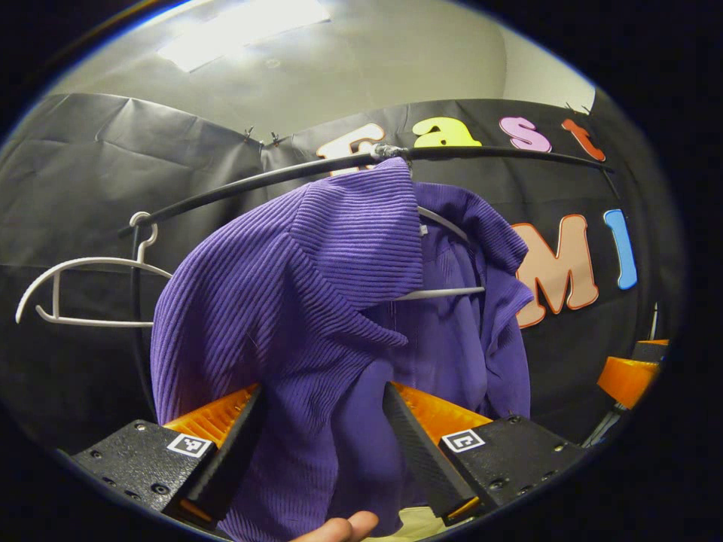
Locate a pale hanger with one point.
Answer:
[440, 293]

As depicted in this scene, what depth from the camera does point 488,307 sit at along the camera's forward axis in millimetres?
240

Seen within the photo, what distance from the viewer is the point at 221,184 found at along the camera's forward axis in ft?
2.107

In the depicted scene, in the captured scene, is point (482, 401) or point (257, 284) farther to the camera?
point (482, 401)

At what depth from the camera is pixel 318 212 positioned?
13.0cm

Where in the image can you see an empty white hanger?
[81,290]

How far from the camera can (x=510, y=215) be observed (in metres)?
0.542

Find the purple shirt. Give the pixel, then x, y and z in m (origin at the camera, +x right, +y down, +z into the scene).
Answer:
(307, 301), at (-0.028, 0.018, 0.121)

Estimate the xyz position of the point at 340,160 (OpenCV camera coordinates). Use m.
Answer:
(-0.018, -0.133, 0.230)

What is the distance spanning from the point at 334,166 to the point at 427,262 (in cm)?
15.4

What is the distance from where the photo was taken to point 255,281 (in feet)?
0.350

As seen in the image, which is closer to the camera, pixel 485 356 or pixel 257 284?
pixel 257 284

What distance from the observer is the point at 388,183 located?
14.5 centimetres

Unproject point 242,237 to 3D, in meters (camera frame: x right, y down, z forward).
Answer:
(-0.058, -0.019, 0.107)

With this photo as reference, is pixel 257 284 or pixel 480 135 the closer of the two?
pixel 257 284

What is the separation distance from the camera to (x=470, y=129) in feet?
2.130

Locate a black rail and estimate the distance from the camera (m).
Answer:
(262,181), 0.234 m

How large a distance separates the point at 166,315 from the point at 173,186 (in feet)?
2.113

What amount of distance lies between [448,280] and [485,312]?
6.1 centimetres

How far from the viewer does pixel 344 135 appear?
2.667 feet

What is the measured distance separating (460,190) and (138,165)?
716mm
